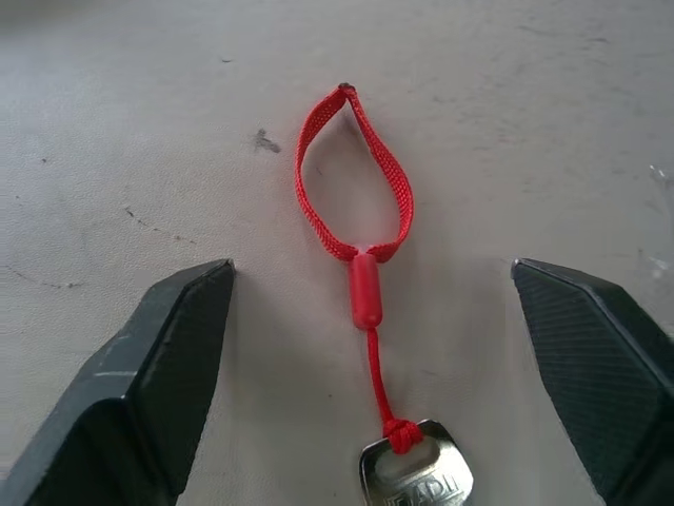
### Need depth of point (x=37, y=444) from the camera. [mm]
The camera is 54 mm from point (x=37, y=444).

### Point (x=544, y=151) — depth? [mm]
It's 122 mm away.

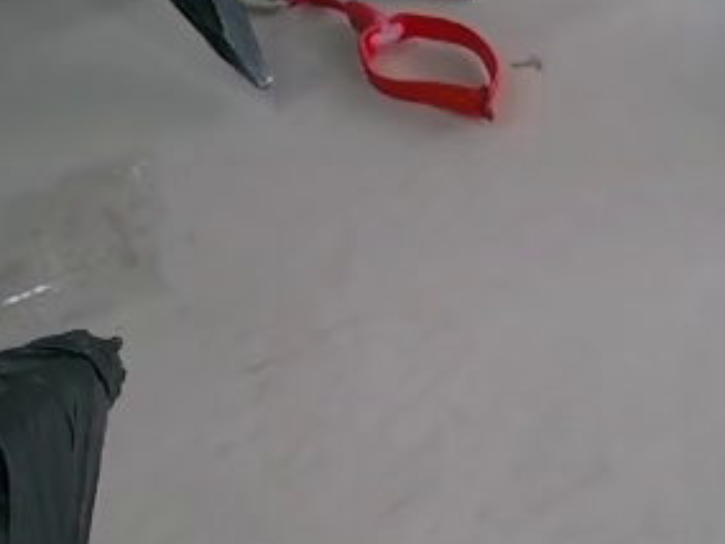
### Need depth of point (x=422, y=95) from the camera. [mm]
The camera is 267 mm from point (x=422, y=95).

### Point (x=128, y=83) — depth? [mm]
It's 297 mm away.

